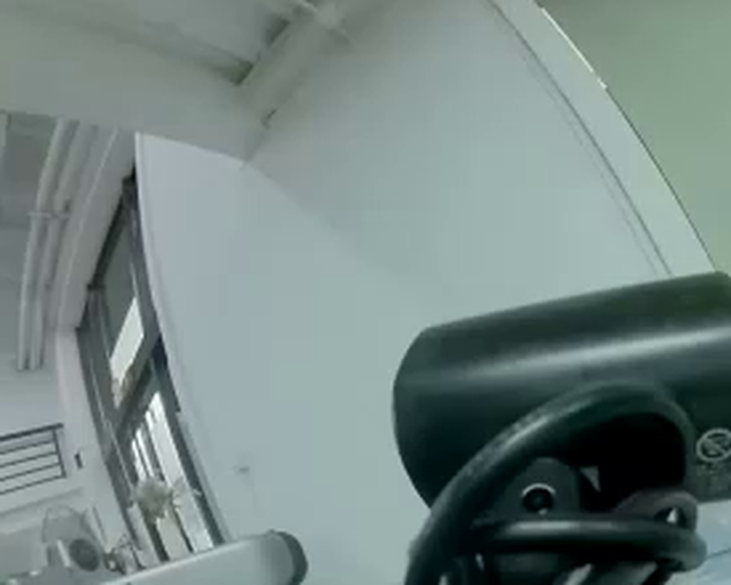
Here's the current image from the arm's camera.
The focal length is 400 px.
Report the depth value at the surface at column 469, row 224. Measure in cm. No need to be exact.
115 cm
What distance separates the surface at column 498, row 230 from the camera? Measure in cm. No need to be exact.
109 cm
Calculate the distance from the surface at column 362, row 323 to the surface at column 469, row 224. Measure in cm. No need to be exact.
48 cm
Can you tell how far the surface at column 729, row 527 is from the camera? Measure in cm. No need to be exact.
44 cm
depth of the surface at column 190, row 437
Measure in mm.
2321 mm
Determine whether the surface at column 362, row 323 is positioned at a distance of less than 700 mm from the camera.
no
